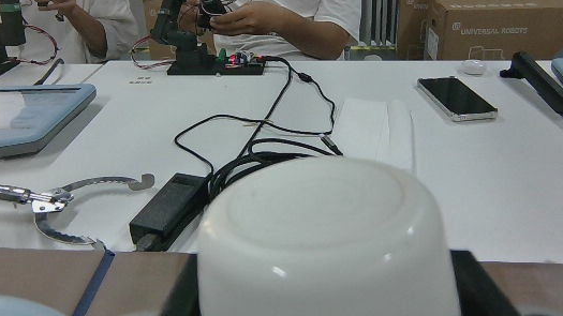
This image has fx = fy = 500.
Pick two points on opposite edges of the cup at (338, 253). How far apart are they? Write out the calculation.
Actual size ~ 6.3 cm
Edges: (197, 253), (449, 253)
Size in the image = 449 - 197 = 252 px
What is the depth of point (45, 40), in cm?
117.7
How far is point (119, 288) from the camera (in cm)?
40.0
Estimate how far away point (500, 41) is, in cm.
246.5
